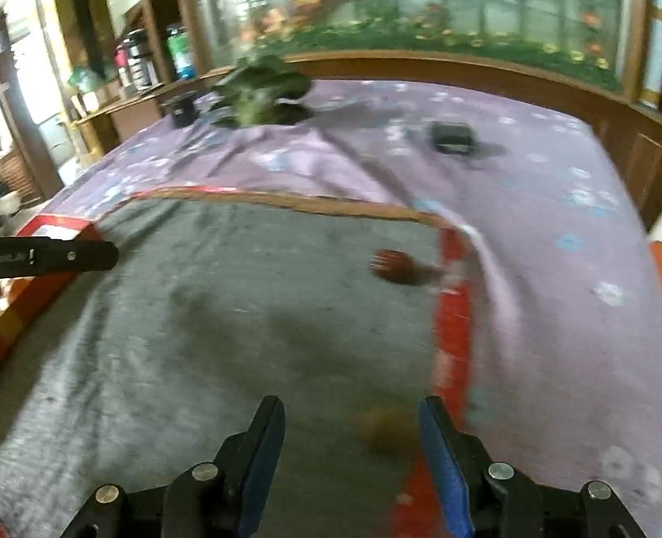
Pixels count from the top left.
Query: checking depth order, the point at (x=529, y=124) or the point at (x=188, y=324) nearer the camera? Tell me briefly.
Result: It looks like the point at (x=188, y=324) is nearer.
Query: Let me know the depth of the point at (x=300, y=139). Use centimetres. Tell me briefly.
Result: It's roughly 41.1 centimetres from the lens.
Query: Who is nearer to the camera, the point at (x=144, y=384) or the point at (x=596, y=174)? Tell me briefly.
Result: The nearer one is the point at (x=144, y=384).
